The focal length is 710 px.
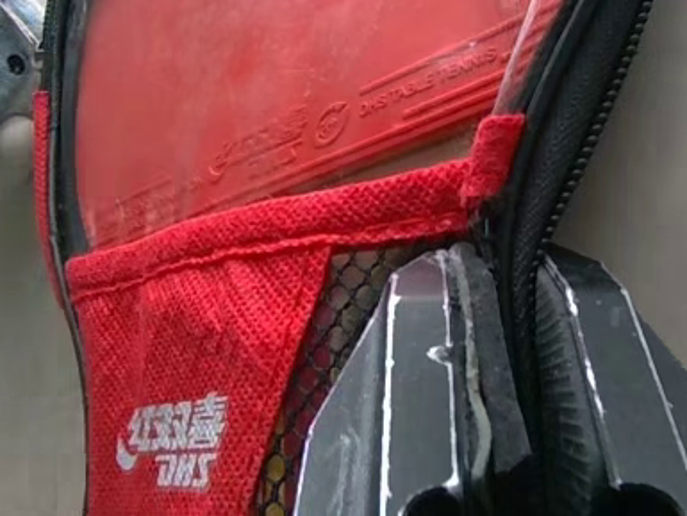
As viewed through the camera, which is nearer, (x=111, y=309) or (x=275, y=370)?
(x=275, y=370)

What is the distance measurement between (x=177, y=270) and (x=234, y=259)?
0.052 ft

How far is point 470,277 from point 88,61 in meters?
0.126

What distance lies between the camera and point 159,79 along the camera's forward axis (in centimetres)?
15.3

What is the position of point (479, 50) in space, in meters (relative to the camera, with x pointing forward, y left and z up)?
(0.096, -0.019, 0.029)

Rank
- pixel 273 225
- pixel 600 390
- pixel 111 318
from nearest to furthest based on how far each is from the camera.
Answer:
pixel 600 390 → pixel 273 225 → pixel 111 318

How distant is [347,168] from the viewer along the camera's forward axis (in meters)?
0.109

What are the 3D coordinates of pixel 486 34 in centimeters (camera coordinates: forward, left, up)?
(9.6, -2.0, 3.2)

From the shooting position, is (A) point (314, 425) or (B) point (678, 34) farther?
(B) point (678, 34)

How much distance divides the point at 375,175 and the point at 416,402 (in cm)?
4.8

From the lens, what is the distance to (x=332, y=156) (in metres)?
0.112

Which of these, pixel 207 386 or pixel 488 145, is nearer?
pixel 488 145

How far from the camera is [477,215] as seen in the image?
0.283 ft

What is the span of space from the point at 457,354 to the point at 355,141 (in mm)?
50

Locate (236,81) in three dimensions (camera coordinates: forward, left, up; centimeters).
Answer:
(13.5, 2.0, 3.4)

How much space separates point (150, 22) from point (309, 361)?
3.77 inches

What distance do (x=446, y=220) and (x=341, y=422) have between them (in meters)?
0.034

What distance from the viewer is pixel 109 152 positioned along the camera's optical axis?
0.159 m

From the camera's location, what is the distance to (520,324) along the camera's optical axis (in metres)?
0.078

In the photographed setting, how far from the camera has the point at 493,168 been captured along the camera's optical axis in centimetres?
8.4

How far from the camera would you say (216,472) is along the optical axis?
0.359ft

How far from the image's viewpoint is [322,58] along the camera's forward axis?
12.0 cm

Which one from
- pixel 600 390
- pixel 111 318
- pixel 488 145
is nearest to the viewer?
pixel 600 390
